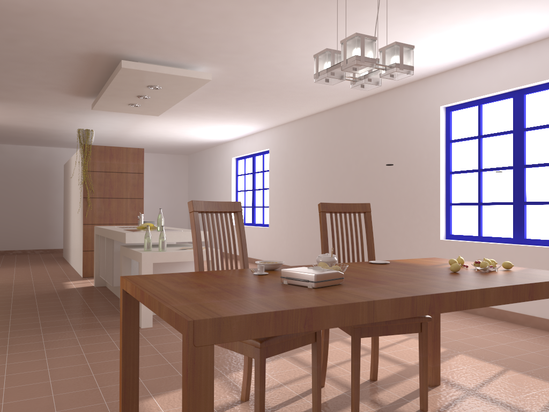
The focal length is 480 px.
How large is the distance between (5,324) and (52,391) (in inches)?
75.3

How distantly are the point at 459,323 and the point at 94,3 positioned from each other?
3.99m

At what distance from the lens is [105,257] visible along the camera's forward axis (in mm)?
5795

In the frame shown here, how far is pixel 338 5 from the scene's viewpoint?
3.43 metres

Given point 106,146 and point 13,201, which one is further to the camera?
point 13,201

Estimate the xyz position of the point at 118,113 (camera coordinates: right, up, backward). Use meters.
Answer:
(-2.39, 1.42, -7.29)

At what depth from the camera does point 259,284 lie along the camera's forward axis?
5.80 feet

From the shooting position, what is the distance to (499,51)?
14.5 ft

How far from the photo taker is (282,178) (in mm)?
8173

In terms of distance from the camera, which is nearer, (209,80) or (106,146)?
(209,80)

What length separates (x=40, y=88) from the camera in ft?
19.0

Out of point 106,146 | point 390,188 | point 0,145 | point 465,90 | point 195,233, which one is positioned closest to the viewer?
point 195,233

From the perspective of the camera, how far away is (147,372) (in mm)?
2965

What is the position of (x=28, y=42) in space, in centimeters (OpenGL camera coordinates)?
(-218, 145, -422)

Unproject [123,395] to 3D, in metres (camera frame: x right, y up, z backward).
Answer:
(-0.61, -0.77, -1.93)

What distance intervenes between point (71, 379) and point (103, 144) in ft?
28.4

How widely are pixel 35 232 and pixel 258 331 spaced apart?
36.8ft

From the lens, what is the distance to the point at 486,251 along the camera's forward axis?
4.60m

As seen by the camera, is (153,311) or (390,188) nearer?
(153,311)

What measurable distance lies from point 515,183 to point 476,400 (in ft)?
8.32

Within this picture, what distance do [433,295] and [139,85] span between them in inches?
172

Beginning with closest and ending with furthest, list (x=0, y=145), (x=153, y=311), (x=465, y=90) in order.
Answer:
(x=153, y=311)
(x=465, y=90)
(x=0, y=145)

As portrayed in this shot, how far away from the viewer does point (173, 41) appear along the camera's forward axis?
4.19 meters
